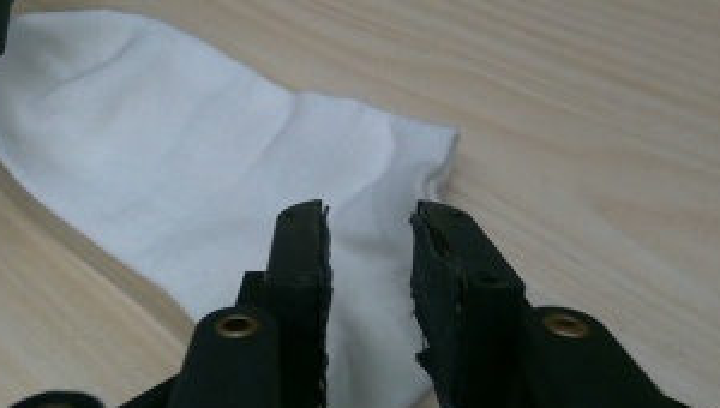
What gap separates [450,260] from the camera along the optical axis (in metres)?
0.08

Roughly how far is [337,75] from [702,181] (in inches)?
4.69

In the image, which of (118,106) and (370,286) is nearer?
(370,286)

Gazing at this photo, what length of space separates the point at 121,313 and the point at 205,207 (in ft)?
0.13

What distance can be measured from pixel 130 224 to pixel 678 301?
6.16 inches

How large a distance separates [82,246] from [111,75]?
65 millimetres

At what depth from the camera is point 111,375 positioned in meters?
0.14

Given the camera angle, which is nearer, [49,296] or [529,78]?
[49,296]

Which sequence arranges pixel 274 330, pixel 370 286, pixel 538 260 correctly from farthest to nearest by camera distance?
pixel 538 260, pixel 370 286, pixel 274 330

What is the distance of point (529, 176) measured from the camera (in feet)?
0.54

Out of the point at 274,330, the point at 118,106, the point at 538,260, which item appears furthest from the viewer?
the point at 118,106

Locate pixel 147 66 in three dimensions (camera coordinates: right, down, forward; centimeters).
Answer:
(-7.7, -5.0, 18.5)

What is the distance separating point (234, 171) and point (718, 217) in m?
0.14

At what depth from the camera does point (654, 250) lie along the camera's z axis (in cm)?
14.9

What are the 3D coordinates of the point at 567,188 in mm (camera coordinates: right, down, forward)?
(62, -5, 161)

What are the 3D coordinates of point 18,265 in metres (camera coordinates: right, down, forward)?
(-0.107, 0.019, 0.155)

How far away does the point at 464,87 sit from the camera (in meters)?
0.18

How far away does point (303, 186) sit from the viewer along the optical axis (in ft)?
0.52

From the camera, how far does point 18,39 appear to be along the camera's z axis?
187mm

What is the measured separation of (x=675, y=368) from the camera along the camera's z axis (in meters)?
0.13

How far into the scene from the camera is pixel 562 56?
18.8cm

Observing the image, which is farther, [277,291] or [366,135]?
[366,135]

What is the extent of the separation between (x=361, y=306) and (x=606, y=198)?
8.4 cm
